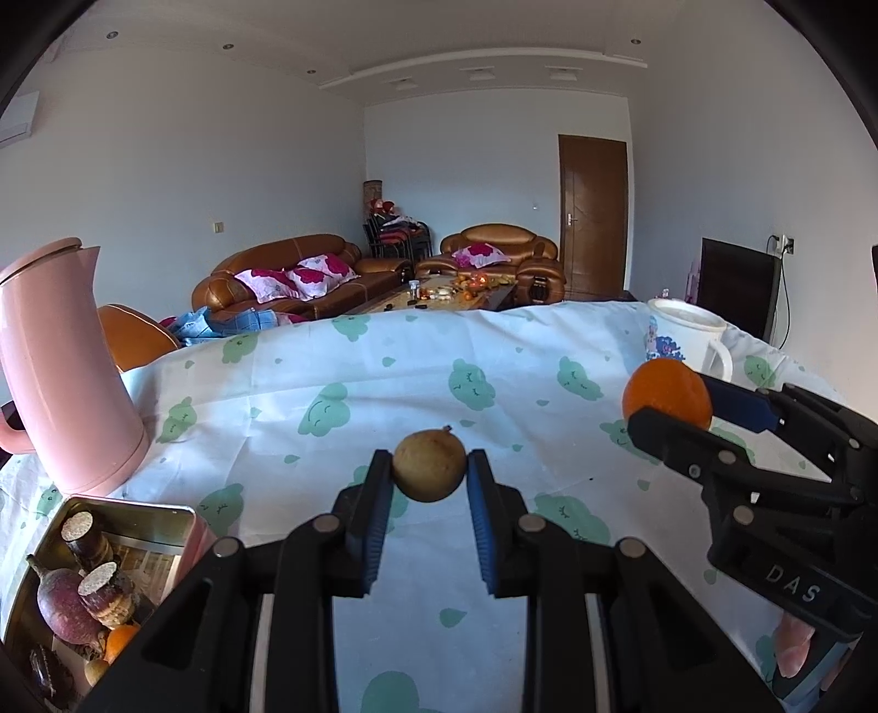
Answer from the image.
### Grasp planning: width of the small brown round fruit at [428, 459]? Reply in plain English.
Maybe 24 millimeters.

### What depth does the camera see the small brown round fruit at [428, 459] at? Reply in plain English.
Looks like 106 millimeters.

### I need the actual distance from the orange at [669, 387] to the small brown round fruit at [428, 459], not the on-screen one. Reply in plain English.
Somewhere around 103 millimeters.

